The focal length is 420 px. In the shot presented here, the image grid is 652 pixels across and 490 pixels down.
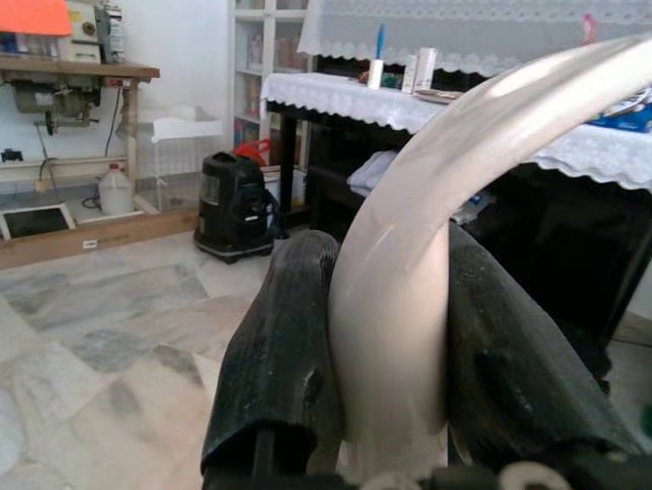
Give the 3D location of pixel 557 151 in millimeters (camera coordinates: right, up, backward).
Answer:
(601, 242, -1038)

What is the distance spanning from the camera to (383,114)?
4.376ft

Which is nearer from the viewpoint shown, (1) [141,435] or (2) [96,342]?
(1) [141,435]

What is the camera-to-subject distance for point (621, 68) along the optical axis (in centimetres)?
6.2

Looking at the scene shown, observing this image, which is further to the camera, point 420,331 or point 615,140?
point 615,140

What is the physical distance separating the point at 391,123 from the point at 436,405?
4.390ft

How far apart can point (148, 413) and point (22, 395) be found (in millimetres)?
316

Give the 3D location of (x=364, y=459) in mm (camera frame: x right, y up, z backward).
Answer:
(7, -37, -70)

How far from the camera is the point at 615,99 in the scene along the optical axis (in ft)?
0.209

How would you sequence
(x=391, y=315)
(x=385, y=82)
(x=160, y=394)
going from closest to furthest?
(x=391, y=315) < (x=160, y=394) < (x=385, y=82)

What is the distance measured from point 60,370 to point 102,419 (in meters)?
0.222

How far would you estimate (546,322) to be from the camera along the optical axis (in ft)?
0.196

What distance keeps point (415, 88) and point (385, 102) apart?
137 mm

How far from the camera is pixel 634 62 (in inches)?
2.45

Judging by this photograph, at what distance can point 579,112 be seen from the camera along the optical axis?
2.44 inches

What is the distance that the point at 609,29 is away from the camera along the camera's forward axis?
1.117 metres

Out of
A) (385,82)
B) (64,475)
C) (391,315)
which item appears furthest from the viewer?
(385,82)

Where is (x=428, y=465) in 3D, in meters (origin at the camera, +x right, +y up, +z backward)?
(0.018, -0.038, -0.070)

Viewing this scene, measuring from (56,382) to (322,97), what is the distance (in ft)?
3.975

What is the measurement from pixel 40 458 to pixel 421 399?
1133 millimetres

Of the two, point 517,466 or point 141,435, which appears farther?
point 141,435

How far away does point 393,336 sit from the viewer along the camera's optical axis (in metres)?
0.061

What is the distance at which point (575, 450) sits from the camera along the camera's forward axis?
6.0cm
